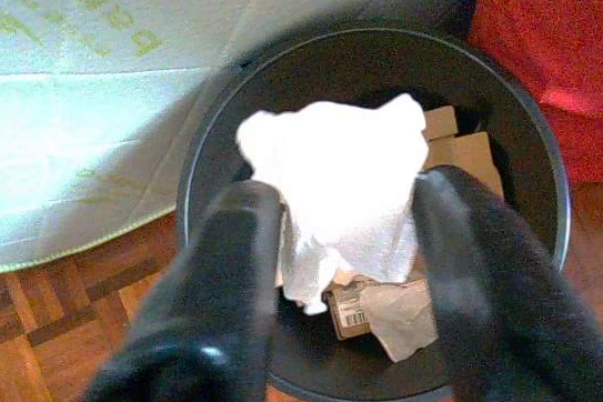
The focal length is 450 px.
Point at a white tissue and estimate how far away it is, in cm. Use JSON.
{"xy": [339, 162], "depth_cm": 9.6}
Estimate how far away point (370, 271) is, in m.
0.11
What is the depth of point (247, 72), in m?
0.34
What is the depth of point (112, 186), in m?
0.43
